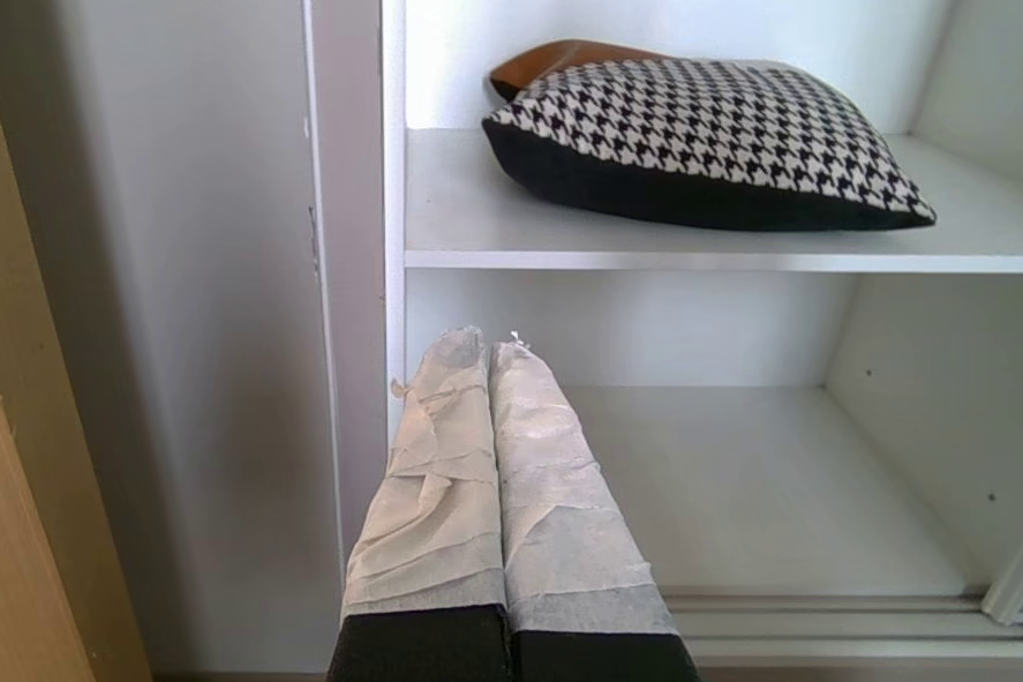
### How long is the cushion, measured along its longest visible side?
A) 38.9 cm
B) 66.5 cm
A)

